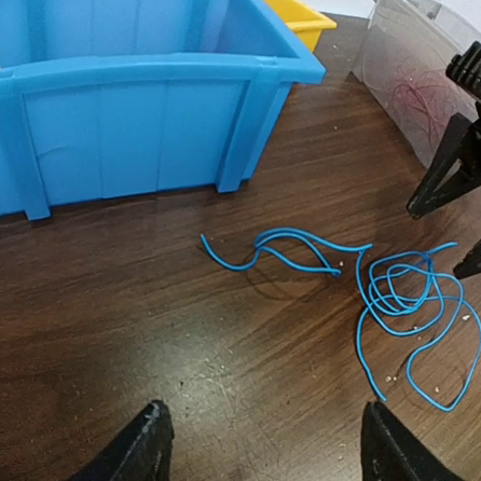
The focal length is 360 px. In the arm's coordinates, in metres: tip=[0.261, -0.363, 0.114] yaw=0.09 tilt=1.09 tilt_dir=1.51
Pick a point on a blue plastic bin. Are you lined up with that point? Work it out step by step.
Blue plastic bin: at (108, 84)
Going straight down, the gripper lands at: (210, 441)
Gap right in the picture ≈ -0.082 m
Gap up in the picture ≈ 0.138 m
Picture right, in the arm's axes = (cos(yaw), sin(yaw)) = (cos(0.09), sin(0.09)) = (0.996, 0.090)
Picture up, in the arm's axes = (-sin(yaw), cos(yaw)) = (-0.090, 0.996)
Move = gap right × picture right + gap up × picture up = -0.082 × (0.996, 0.090) + 0.138 × (-0.090, 0.996) = (-0.094, 0.130) m
New position = tip + move = (0.261, -0.363) + (-0.094, 0.130) = (0.167, -0.233) m
Distance to move = √((-0.094)² + 0.130²) = 0.160 m
Lined up (within 0.02 m)? 0.160 ≥ 0.02, so no
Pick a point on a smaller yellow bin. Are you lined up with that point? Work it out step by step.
Smaller yellow bin: at (310, 17)
Going straight down, the gripper lands at: (210, 441)
Gap right in the picture ≈ 0.053 m
Gap up in the picture ≈ 0.383 m
Picture right, in the arm's axes = (cos(yaw), sin(yaw)) = (cos(0.09), sin(0.09)) = (0.996, 0.090)
Picture up, in the arm's axes = (-sin(yaw), cos(yaw)) = (-0.090, 0.996)
Move = gap right × picture right + gap up × picture up = 0.053 × (0.996, 0.090) + 0.383 × (-0.090, 0.996) = (0.018, 0.386) m
New position = tip + move = (0.261, -0.363) + (0.018, 0.386) = (0.279, 0.023) m
Distance to move = √(0.018² + 0.386²) = 0.386 m
Lined up (within 0.02 m)? 0.386 ≥ 0.02, so no
